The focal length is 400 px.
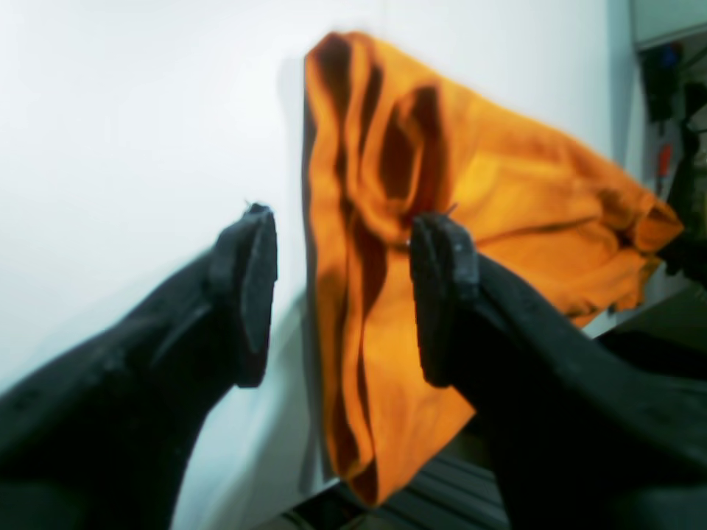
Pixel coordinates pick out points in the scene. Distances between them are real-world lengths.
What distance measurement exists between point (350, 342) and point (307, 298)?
0.075 ft

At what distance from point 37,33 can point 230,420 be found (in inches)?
4.49

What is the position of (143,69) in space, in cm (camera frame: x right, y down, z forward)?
(-5.6, -5.2, 10.6)

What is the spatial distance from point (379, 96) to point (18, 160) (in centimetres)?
11.4

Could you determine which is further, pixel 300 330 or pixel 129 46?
pixel 300 330

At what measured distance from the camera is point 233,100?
0.411 ft

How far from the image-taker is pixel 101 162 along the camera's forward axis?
100mm

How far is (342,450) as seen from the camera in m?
0.149

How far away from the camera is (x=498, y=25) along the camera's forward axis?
0.246 meters

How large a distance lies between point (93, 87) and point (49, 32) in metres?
0.014

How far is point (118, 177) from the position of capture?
0.336 ft

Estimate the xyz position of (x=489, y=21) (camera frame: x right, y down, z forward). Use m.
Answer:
(0.081, -0.145, 0.240)

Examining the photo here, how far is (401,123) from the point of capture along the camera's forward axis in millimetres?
162

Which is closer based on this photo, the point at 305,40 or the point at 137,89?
the point at 137,89

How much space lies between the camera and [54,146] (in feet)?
0.305

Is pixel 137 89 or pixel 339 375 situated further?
pixel 339 375

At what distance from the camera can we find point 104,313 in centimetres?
9.9

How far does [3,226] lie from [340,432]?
0.120 m

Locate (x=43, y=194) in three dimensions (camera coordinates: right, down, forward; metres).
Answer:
(-0.072, -0.016, 0.091)

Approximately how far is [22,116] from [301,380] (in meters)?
0.110

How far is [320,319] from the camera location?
0.483 ft
